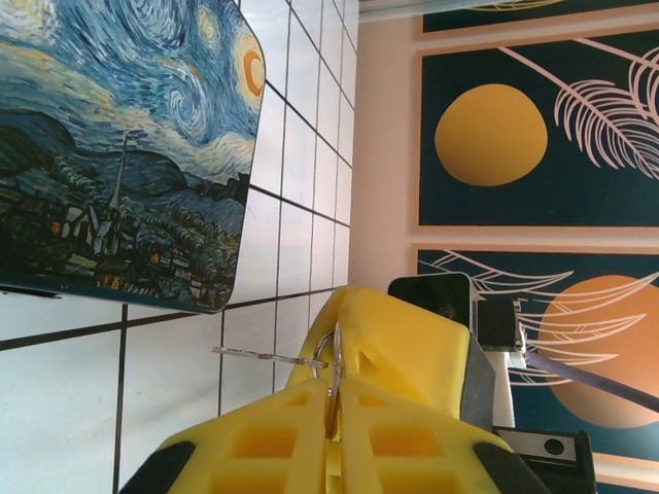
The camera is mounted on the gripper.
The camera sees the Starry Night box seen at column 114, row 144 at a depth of 11.2 centimeters.
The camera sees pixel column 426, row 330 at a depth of 10.7 centimeters.
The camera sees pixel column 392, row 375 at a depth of 9.5 centimeters.
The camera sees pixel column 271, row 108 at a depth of 38.0 centimeters.
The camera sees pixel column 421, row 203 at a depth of 71.6 centimeters.
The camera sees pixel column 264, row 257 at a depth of 37.7 centimeters.
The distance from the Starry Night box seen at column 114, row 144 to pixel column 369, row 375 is 9.2 centimeters.
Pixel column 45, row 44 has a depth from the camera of 9.2 centimeters.
